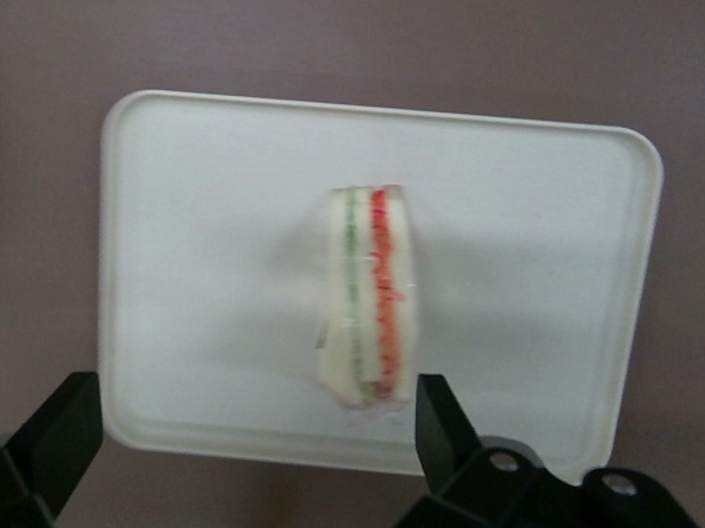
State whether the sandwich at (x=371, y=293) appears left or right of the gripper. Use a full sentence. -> Relative to the gripper, the sandwich at (x=371, y=293) is on the right.
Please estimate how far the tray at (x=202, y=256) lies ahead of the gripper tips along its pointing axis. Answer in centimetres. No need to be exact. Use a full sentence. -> The forward offset of the tray at (x=202, y=256) from the gripper's fingertips along the gripper's axis is 23 centimetres.
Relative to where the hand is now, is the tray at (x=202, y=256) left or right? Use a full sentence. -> Relative to the gripper, the tray at (x=202, y=256) is on the left.
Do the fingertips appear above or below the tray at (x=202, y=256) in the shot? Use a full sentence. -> In the shot, the fingertips are below the tray at (x=202, y=256).
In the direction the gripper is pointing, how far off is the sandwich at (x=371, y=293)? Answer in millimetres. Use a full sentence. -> Projected onto the approach axis, the distance from the fingertips to the sandwich at (x=371, y=293) comes to 155 millimetres.
